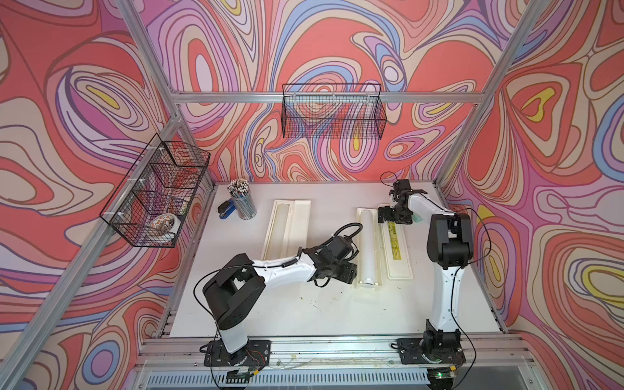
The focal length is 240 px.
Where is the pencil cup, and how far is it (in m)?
(239, 188), 0.950 m
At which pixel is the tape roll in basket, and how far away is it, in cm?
(169, 221), 74.4 cm
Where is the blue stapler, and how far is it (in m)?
(225, 209), 1.071 m
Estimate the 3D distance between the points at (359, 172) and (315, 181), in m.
0.234
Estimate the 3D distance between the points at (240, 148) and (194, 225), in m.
0.421
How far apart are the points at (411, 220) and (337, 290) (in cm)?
41.9
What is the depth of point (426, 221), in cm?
70.1
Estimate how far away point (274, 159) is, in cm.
116.0
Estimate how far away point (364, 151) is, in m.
1.138
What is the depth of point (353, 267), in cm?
77.6
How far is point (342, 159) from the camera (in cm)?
117.1
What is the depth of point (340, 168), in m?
1.211
